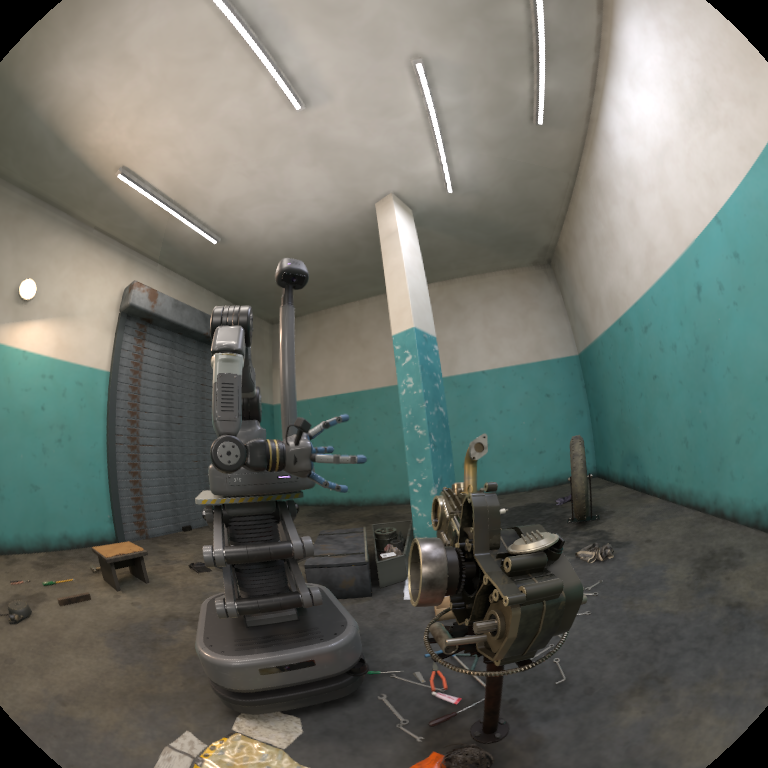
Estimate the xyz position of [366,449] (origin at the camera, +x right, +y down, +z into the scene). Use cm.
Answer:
(-21.4, 80.2, 363.7)

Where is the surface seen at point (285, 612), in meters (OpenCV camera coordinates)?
(-0.273, 0.632, 0.638)

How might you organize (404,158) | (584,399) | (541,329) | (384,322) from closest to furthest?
(404,158), (584,399), (541,329), (384,322)

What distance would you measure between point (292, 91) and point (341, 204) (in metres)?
1.151

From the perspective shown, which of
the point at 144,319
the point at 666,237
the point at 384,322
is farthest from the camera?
the point at 384,322

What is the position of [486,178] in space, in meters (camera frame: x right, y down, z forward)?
(0.844, -1.693, 1.989)

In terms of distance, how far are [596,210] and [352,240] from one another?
7.460 feet

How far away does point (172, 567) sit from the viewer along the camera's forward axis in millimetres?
1353

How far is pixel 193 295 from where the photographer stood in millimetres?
2892

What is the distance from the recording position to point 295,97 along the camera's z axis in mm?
1149

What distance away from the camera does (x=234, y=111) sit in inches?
45.39

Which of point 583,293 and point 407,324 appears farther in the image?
point 583,293

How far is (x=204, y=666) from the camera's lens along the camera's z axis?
408 mm

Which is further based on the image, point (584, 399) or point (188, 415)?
point (584, 399)

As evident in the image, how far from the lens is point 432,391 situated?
1.898 m

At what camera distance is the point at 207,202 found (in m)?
1.856

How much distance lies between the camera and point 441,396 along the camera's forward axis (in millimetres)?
1986

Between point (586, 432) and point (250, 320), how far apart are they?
3.532 metres

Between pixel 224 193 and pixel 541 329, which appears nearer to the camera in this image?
pixel 224 193

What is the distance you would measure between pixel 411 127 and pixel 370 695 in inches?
109.53

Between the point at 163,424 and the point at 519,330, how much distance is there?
3961 mm

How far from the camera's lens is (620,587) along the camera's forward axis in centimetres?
74.1

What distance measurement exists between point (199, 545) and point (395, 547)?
162.2 centimetres
